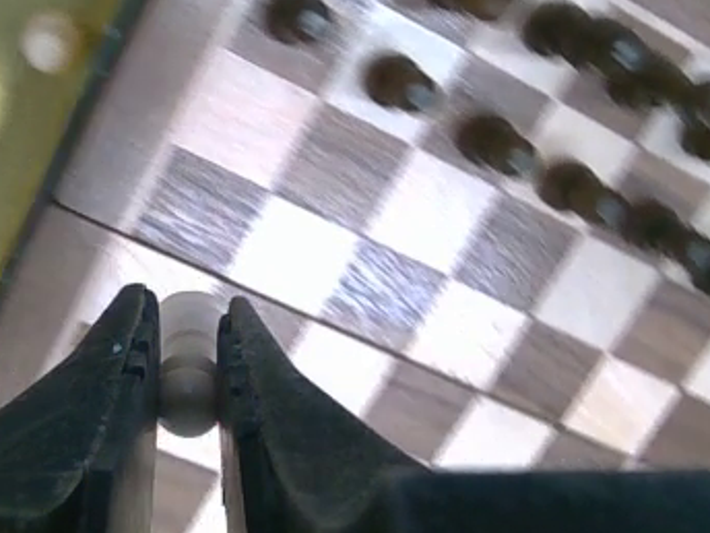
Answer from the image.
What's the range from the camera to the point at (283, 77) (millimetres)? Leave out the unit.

239

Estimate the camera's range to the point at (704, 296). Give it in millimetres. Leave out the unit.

301

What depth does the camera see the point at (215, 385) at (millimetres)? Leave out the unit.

122

